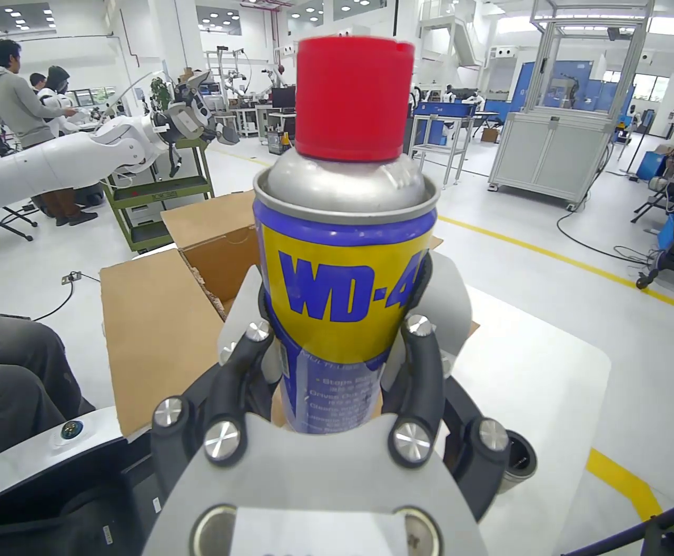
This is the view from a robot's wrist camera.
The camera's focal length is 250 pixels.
Which side of the image, left or right, is nearer to the cardboard box @ (x=167, y=304)?
A) left B) right
A
Taking x to grow rightward, would the offset dx = x_object - x_centre for the cardboard box @ (x=167, y=304) be positive or negative?
A) negative B) positive
A
